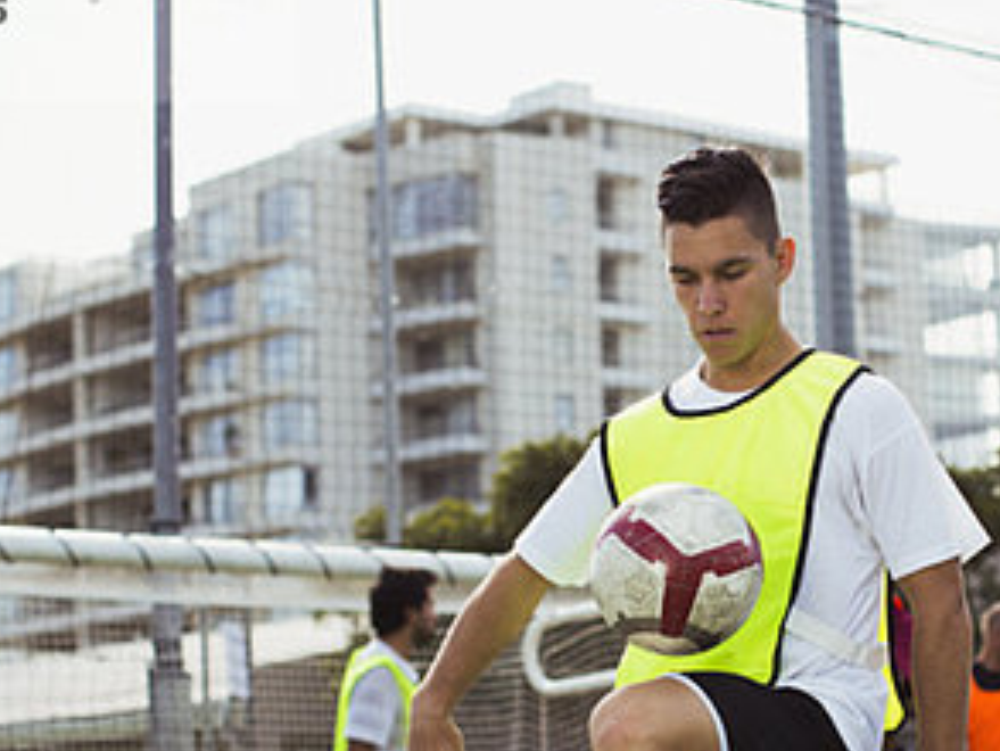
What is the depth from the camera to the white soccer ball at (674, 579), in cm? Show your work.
Opposite edges: (589, 568), (763, 568)
Physical span across the line of sight ≈ 24.7 cm
Apparent span = 763 - 589 = 174 px
Focal length ≈ 2120 px
Depth = focal length * physical span / apparent span = 2120 * 24.7 / 174 = 300.9 cm
